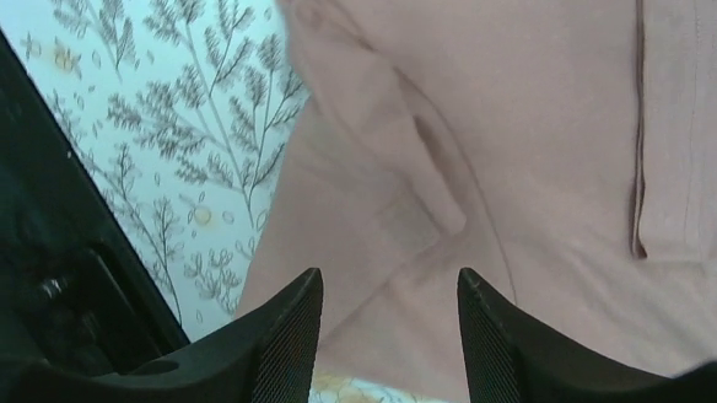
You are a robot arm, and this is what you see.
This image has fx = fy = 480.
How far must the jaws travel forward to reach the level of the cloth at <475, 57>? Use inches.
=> 3.9 inches
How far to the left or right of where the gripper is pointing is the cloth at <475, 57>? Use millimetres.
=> 35 millimetres to the right
